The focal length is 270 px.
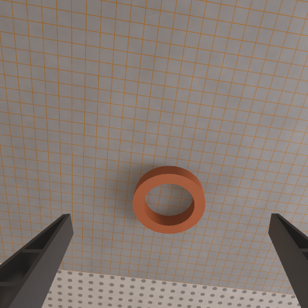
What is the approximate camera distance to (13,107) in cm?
37.4

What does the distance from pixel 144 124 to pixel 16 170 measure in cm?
20.7

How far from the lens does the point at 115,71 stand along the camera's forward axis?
13.61 inches

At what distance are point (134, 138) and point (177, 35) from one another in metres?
0.147

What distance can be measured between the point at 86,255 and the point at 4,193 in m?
0.169

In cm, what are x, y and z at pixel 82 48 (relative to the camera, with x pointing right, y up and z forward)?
(-8.7, 12.9, 33.6)

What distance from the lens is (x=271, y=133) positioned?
36.9cm

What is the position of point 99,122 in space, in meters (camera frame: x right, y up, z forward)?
(-0.074, 0.044, 0.376)

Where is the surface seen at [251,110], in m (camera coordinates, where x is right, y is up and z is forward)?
(0.131, 0.058, 0.357)

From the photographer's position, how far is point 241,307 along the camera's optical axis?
1.594 metres

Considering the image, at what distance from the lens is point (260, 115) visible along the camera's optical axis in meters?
0.359

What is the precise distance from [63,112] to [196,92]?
18.0 centimetres

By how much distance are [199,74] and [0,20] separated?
0.244 m

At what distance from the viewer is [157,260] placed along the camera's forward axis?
0.483 m

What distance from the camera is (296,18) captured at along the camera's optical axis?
307mm

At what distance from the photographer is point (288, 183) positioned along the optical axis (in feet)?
1.318

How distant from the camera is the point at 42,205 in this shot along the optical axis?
1.450 feet

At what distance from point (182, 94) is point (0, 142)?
0.867ft
